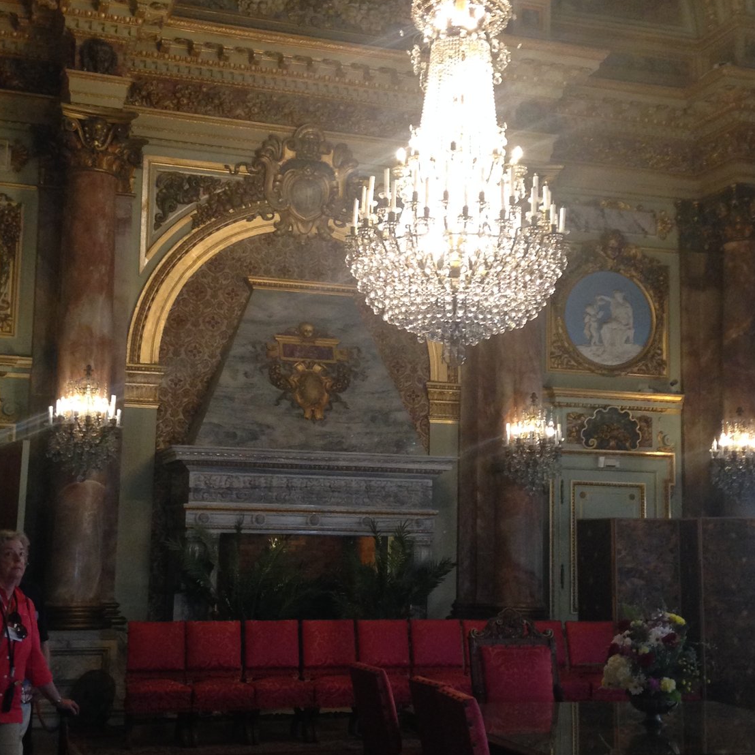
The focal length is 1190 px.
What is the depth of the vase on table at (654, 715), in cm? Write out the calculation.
Opposite edges: (631, 704), (679, 704)
True span ≈ 21.6 cm
Apparent span = 679 − 631 = 48 px
Depth = focal length × true span ÷ apparent span = 1190 × 21.6 ÷ 48 = 535.5 cm
